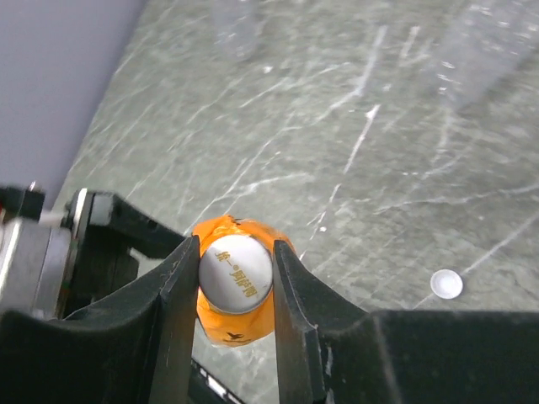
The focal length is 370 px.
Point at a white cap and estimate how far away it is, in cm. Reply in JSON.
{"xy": [235, 263], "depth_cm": 14.3}
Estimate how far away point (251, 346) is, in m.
0.495
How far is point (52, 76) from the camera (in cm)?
65.4
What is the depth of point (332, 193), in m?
0.481
